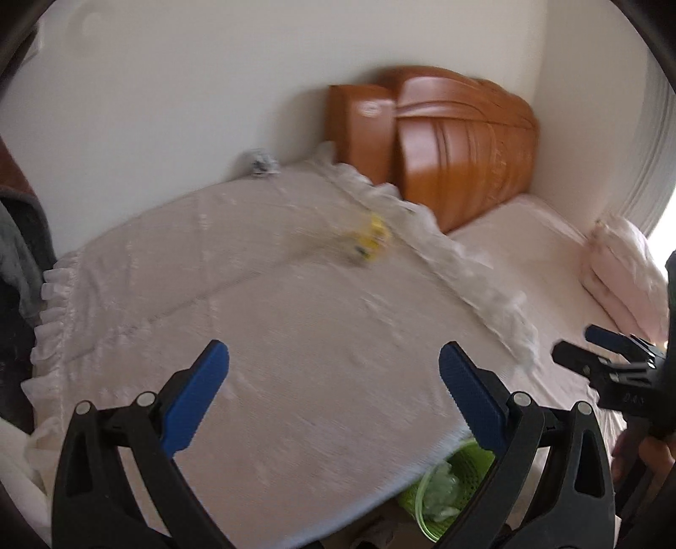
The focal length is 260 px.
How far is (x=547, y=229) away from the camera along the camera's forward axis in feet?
3.309

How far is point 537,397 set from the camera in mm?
491

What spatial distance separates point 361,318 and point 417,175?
0.478 metres

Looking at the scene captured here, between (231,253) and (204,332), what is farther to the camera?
(231,253)

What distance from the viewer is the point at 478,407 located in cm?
7.2

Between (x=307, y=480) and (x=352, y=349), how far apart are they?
0.481 feet

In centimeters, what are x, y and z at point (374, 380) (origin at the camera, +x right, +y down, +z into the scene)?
(4.3, 10.7, 24.9)

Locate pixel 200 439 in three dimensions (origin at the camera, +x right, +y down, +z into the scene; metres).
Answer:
(-0.129, 0.161, 0.193)

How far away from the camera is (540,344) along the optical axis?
60.3 centimetres

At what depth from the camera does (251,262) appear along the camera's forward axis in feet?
1.159

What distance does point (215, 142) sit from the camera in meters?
0.450

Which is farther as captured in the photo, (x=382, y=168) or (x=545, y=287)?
(x=545, y=287)

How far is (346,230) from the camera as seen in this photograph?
0.404m

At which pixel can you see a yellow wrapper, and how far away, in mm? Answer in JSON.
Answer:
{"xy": [372, 242], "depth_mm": 345}

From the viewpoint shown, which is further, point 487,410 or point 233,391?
point 233,391

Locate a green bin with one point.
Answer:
[448, 486]

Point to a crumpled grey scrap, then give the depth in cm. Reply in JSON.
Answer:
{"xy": [260, 162], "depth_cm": 49.9}

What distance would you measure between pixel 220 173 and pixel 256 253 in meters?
0.270

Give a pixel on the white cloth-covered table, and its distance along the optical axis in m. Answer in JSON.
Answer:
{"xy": [254, 338], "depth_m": 0.275}

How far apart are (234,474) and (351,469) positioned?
10.8cm

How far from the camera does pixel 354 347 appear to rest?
0.901 feet

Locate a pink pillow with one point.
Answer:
(625, 270)
